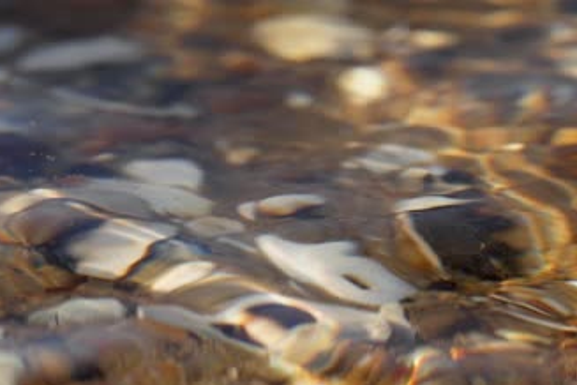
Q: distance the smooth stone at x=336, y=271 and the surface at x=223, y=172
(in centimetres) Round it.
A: Just about 7 cm.
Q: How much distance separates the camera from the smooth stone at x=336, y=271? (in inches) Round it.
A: Roughly 17 in from the viewpoint.
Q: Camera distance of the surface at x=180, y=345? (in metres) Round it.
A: I'd estimate 0.41 m.
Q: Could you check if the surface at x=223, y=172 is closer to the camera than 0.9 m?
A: Yes
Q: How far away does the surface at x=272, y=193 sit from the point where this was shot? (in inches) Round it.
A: I'd say 19 in.
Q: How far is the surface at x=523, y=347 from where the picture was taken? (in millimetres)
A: The depth is 417 mm.
